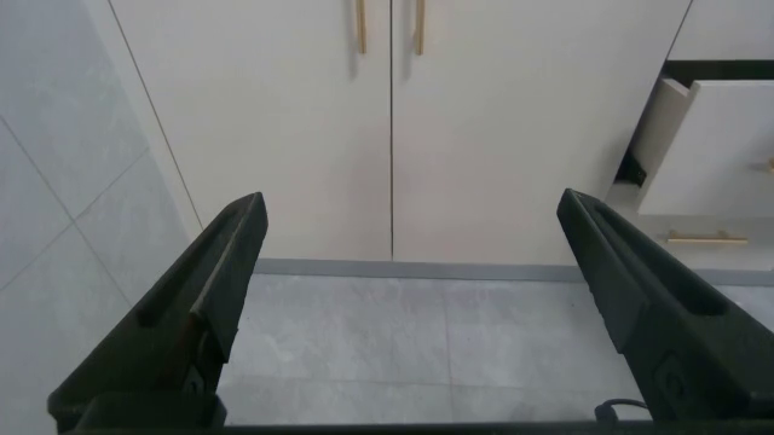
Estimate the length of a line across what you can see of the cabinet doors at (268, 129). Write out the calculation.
Actual size ≈ 38.9 cm
Endpoints: (165, 129), (390, 129)
Size in pixels = 390 - 165 = 225 px
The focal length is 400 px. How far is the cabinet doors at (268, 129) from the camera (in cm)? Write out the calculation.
Distance from the camera = focal length * actual size / size in pixels = 400 * 38.9 / 225 = 69.2 cm
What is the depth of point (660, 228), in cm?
79.8
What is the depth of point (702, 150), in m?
0.566
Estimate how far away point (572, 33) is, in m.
0.551
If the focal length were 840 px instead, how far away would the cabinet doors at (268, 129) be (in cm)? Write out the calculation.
Distance from the camera = focal length * actual size / size in pixels = 840 * 38.9 / 225 = 145.2 cm
